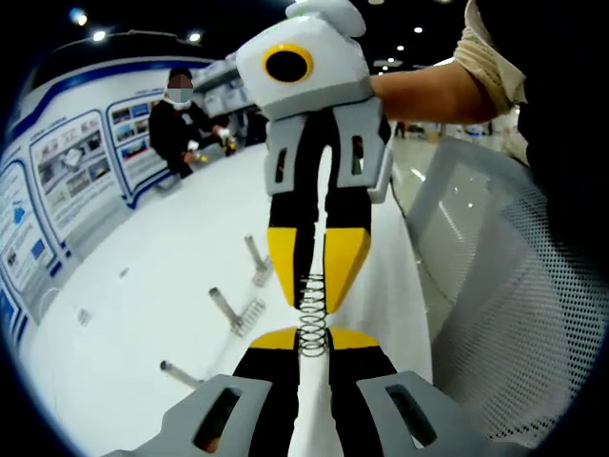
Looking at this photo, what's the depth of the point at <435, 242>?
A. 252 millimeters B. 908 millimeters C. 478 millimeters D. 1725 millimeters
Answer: A
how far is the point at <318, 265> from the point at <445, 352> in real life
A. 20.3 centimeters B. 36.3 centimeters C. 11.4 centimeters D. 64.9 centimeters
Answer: A
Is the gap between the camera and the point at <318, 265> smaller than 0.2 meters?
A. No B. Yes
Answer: A
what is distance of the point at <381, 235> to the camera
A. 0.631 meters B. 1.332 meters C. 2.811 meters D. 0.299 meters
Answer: D
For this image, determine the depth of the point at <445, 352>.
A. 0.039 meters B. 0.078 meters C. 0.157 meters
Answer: C
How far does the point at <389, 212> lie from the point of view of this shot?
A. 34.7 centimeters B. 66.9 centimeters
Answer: A
